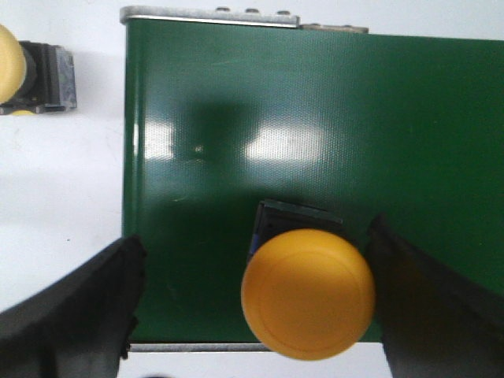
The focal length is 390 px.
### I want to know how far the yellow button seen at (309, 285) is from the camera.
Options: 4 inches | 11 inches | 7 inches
4 inches

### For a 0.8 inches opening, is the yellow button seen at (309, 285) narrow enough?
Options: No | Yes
No

